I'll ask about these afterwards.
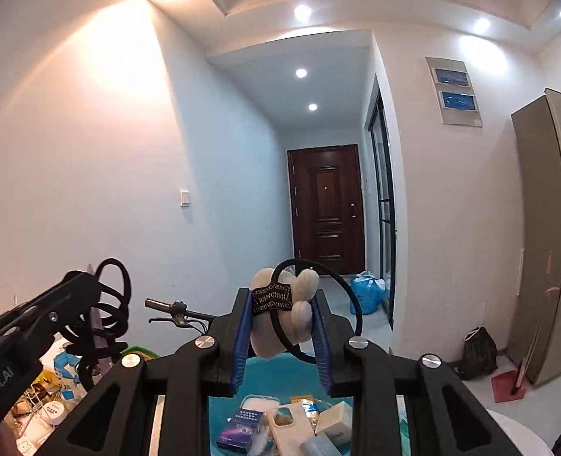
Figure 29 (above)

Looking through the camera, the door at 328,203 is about 4.05 m away.
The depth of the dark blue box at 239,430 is 0.30 m.
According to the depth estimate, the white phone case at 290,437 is 0.30 m from the camera.
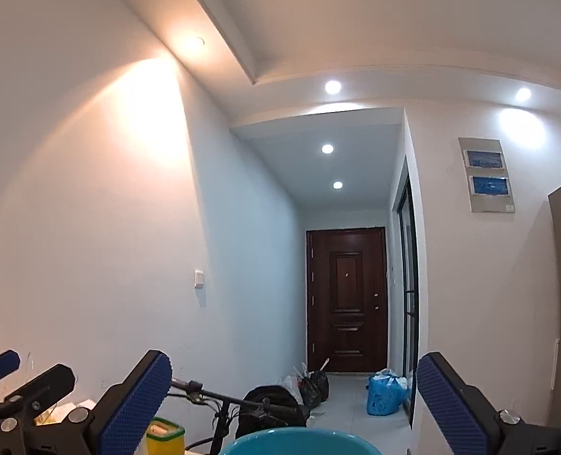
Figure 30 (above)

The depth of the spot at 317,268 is 4.35 m.
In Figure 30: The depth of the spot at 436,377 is 0.08 m.
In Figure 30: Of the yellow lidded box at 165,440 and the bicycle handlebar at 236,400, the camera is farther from the bicycle handlebar.
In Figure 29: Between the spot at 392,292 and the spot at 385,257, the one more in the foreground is the spot at 392,292.
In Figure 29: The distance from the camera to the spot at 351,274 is 3.97 m.
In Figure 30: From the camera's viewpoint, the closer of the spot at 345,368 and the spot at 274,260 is the spot at 274,260.
